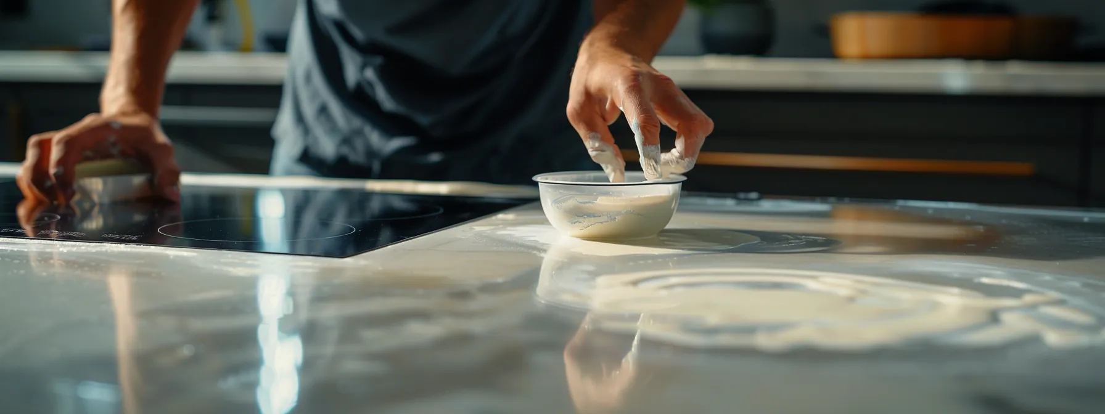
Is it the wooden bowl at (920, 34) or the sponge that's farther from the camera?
The wooden bowl
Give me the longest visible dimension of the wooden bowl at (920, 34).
0.26 m
